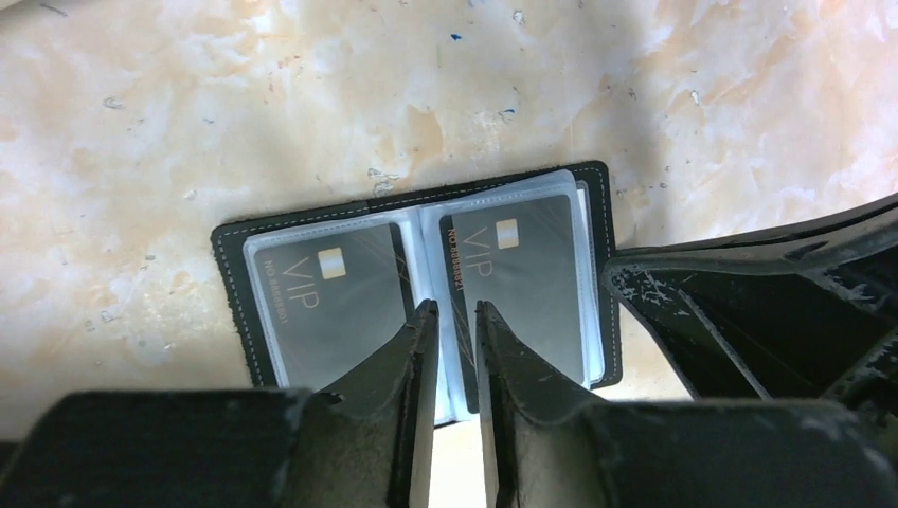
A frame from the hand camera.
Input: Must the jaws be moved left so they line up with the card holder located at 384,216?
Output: yes
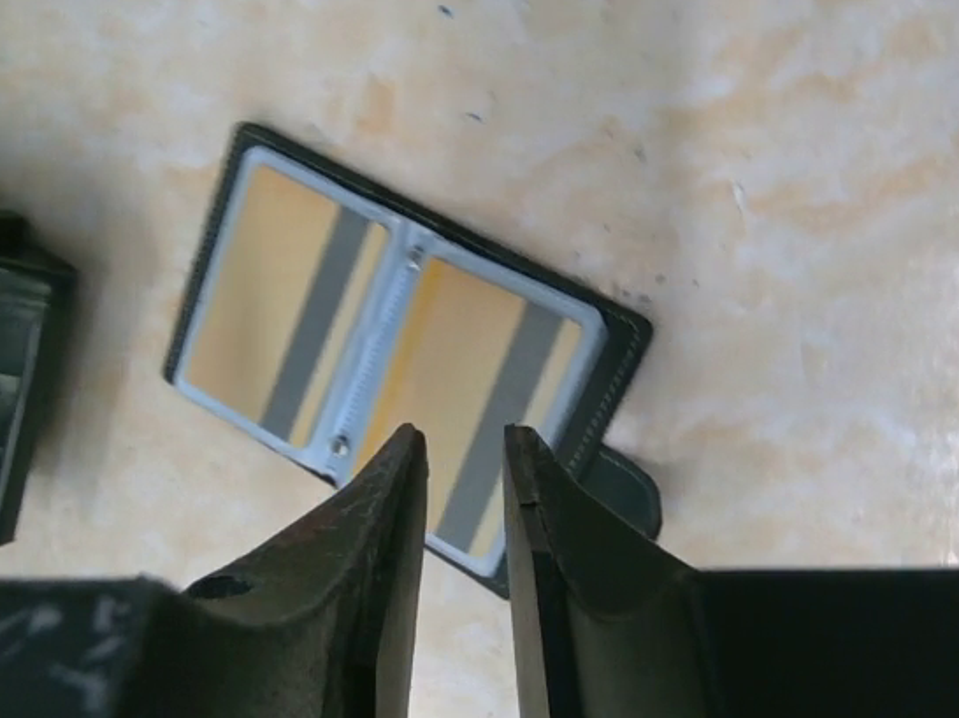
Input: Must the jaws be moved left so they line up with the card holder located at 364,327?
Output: yes
